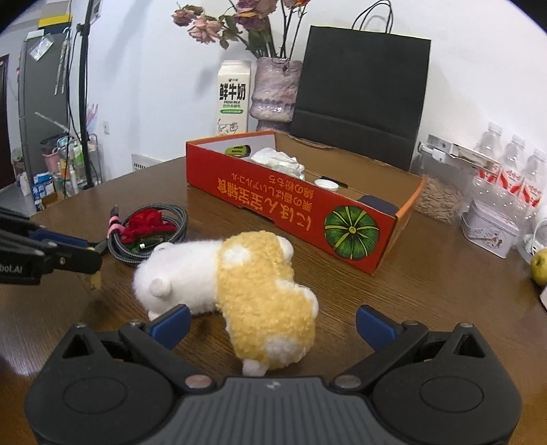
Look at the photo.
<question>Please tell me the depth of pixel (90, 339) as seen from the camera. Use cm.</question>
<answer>roughly 6cm</answer>
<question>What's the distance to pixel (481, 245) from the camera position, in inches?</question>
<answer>roughly 13in</answer>
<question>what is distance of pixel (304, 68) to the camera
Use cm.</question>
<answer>roughly 41cm</answer>
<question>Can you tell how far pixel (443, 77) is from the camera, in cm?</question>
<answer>roughly 34cm</answer>
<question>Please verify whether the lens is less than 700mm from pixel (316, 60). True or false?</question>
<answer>true</answer>
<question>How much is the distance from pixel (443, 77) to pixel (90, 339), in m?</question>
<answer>roughly 0.62m</answer>
